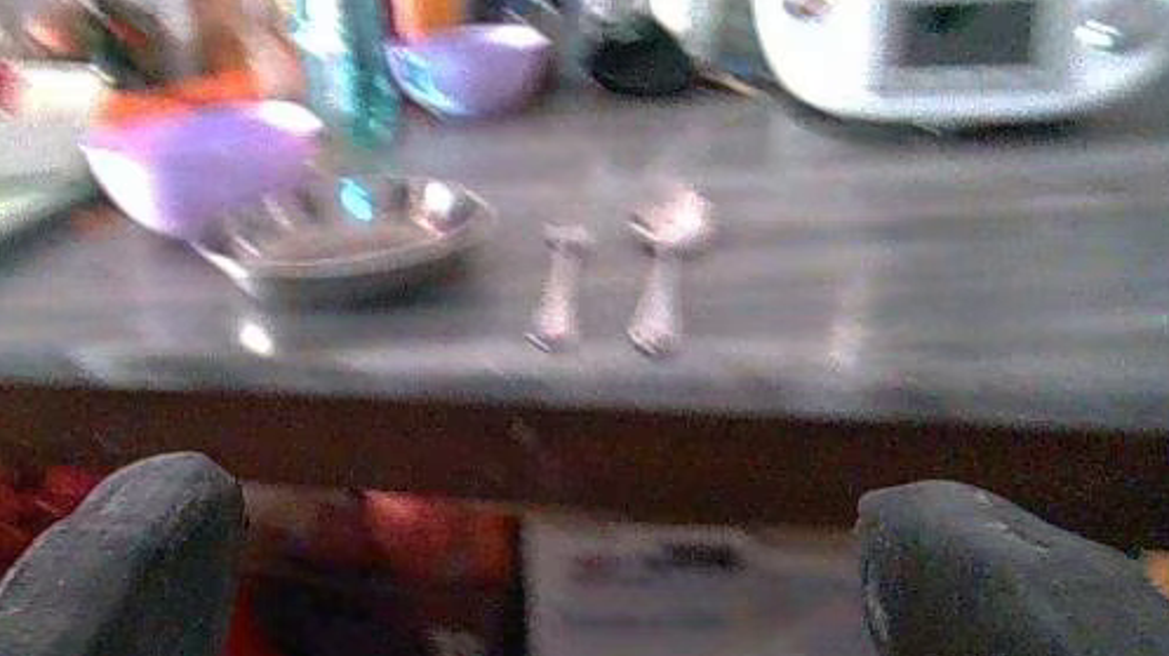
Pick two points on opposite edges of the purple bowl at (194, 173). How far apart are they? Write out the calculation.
Actual size ≈ 12.3 cm
Endpoints: (107, 190), (313, 152)
Size in the image = √((313 - 107)² + (190 - 152)²) = 209 px
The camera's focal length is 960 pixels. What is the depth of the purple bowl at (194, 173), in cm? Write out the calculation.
Distance from the camera = focal length · actual size / size in the image = 960 · 12.3 / 209 = 56.5 cm
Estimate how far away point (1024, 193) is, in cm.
53.5
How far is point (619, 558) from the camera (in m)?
0.979
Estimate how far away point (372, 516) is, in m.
1.103
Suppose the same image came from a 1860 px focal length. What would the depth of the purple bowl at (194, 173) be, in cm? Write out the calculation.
Distance from the camera = focal length · actual size / size in the image = 1860 · 12.3 / 209 = 109.5 cm
